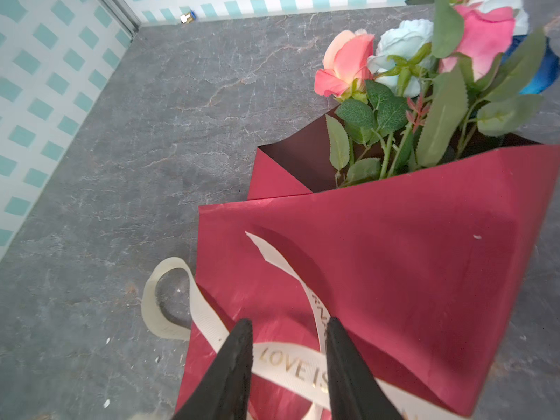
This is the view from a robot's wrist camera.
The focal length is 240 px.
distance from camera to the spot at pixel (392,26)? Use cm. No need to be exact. The spot at pixel (392,26) sits about 30 cm away.
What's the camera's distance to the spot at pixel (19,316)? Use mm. Depth: 367 mm.
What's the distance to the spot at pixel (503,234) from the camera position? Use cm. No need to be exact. It's about 14 cm away.
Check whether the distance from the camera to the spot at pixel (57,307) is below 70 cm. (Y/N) Y.
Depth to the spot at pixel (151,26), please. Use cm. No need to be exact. It's 51 cm away.
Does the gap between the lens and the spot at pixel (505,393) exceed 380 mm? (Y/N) N.
